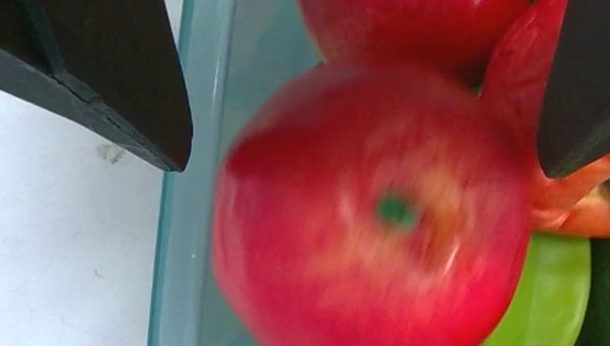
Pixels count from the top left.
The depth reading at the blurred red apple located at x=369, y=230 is 126 millimetres.
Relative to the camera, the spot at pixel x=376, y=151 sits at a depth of 129 millimetres.
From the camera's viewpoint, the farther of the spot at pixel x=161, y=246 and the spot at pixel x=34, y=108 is the spot at pixel x=34, y=108.
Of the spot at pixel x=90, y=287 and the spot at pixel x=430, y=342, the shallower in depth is the spot at pixel x=430, y=342.
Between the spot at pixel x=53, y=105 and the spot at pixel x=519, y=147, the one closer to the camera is the spot at pixel x=53, y=105.
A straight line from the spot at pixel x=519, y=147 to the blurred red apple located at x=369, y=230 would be 47 millimetres long.
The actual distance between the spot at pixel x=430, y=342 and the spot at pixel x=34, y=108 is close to 200 millimetres.
